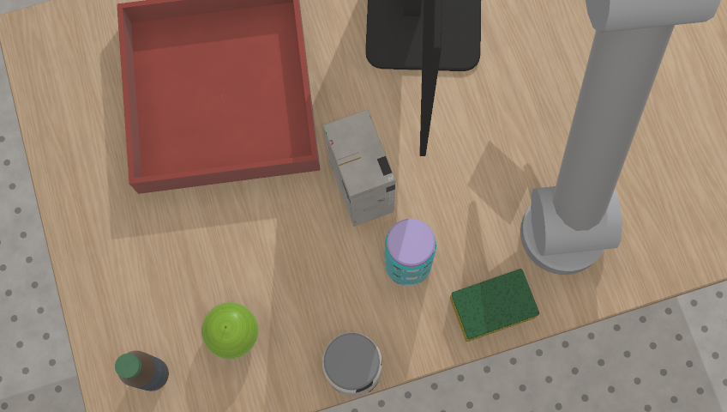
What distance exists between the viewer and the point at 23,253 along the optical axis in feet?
6.637

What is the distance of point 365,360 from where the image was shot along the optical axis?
1.183m

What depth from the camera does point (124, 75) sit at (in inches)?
53.19

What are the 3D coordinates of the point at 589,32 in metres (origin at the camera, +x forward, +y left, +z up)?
(1.411, -0.337, 0.259)

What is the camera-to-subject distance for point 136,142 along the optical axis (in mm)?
1358

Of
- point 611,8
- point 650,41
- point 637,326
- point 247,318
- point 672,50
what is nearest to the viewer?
point 611,8

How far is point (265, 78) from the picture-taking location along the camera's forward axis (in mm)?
1399

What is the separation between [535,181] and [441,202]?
0.455 feet

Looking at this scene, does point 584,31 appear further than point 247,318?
Yes

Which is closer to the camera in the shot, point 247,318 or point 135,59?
point 247,318

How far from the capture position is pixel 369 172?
119.0cm

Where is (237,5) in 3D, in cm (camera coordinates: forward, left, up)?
(141.6, 18.9, 30.0)

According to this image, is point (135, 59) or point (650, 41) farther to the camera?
point (135, 59)

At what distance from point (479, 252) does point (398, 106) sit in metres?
0.247

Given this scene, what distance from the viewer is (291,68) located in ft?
4.600

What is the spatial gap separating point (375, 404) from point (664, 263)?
2.610 feet

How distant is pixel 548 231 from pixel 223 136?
491 millimetres

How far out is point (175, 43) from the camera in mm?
1416

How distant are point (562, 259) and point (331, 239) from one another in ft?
1.056

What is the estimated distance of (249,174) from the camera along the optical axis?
52.78 inches

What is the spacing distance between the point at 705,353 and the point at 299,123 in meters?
1.061

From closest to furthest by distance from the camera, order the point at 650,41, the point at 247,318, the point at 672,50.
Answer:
the point at 650,41 < the point at 247,318 < the point at 672,50

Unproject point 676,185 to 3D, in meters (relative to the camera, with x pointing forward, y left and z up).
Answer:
(1.349, -0.447, 0.029)
